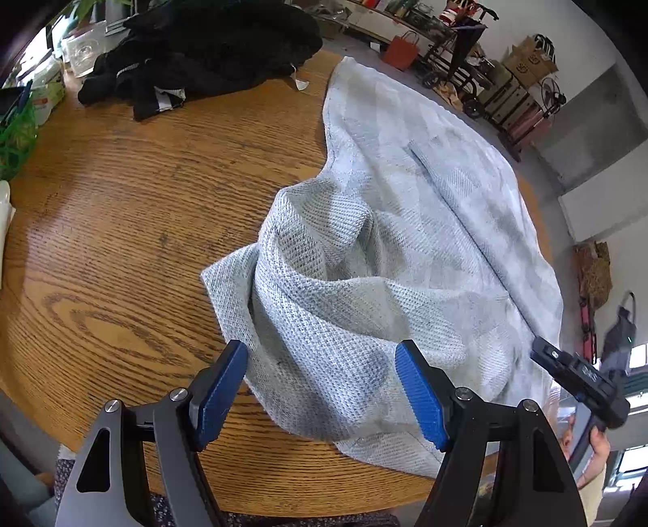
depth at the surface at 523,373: 8.8 in
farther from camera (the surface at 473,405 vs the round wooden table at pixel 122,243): the round wooden table at pixel 122,243
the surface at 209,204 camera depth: 7.5 in
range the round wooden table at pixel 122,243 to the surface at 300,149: 7.6 in
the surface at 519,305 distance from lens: 10.3 in
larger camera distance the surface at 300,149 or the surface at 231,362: the surface at 300,149
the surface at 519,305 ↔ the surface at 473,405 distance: 11.6 in
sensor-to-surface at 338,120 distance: 10.2 in
